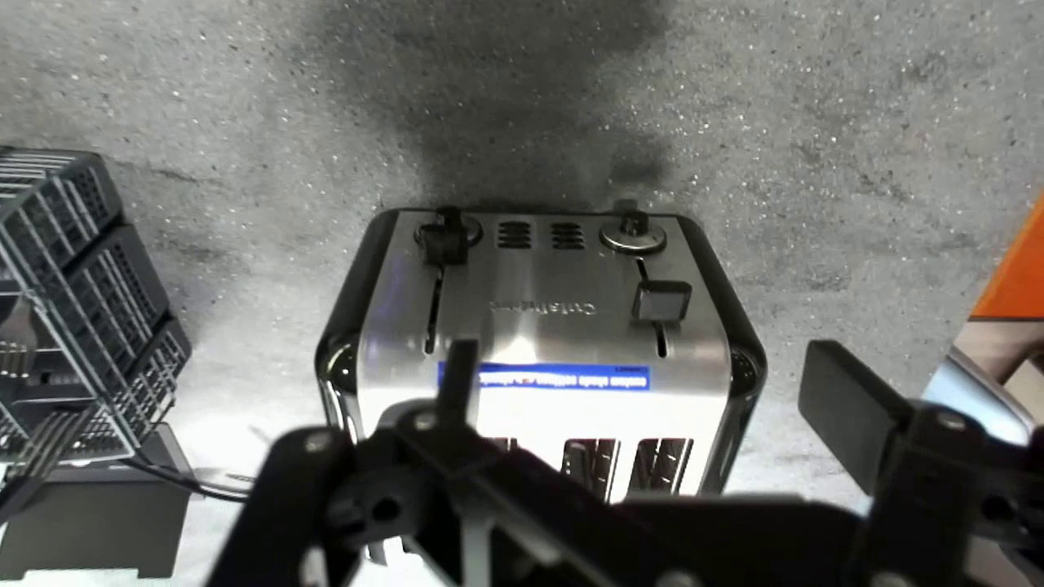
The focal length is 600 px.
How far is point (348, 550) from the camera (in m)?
0.11
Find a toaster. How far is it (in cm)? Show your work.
Location: (542, 335)
Edges: (343, 286), (763, 386)
Span in the image = sqrt((763 - 343)^2 + (386 - 286)^2) = 432 px
Actual span ≈ 27.2 cm
Depth = focal length * actual span / span in the image = 600 * 27.2 / 432 = 37.8 cm
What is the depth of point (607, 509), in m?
0.09
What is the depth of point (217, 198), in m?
0.48
